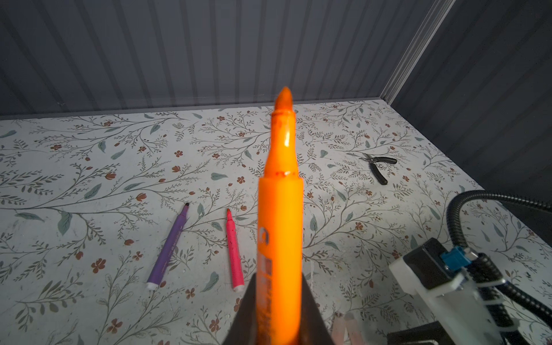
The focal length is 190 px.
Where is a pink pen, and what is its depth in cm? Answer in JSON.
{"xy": [238, 285], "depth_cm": 26.3}
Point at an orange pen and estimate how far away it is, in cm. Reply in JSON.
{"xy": [280, 183], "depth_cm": 5.8}
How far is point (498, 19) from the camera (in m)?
0.48
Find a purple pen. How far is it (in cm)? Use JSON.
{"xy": [156, 277], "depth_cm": 25.3}
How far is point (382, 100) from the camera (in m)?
0.72
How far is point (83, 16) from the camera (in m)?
0.35
